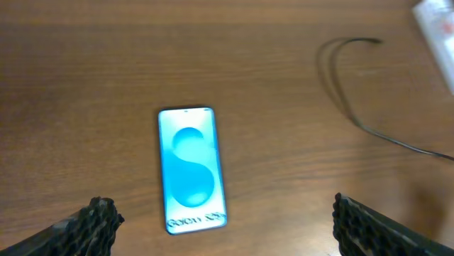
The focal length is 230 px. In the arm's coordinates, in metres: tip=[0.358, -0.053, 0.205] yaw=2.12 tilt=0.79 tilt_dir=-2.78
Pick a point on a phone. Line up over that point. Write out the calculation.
Phone: at (193, 185)
Where the gripper would land: (195, 206)
Offset right in the image ≈ -0.005 m
Offset up in the image ≈ 0.025 m
Image right, in the arm's axes = (cos(yaw), sin(yaw)) = (cos(2.12), sin(2.12)) = (-0.522, 0.853)
Image up, in the arm's axes = (-sin(yaw), cos(yaw)) = (-0.853, -0.522)
Move = offset right · image right + offset up · image up = -0.005 · (-0.522, 0.853) + 0.025 · (-0.853, -0.522) = (-0.019, -0.017) m
New position = tip + move = (0.358, -0.053) + (-0.019, -0.017) = (0.339, -0.070) m
Length of the move = √((-0.019)² + (-0.017)²) = 0.025 m
Lined up to begin with (within 0.02 m)? 0.025 ≥ 0.02, so no
